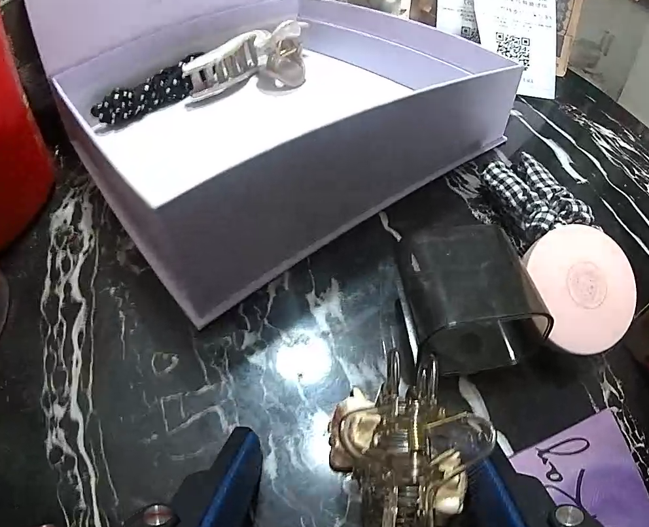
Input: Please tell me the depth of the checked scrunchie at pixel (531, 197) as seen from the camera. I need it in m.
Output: 0.173
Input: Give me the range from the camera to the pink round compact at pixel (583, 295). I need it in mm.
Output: 125
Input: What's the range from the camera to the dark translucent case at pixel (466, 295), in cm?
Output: 11.5
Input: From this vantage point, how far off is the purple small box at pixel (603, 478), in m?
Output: 0.092
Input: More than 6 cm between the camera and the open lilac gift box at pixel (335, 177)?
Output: Yes
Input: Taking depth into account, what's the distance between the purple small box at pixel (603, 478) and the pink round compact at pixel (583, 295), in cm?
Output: 6.7
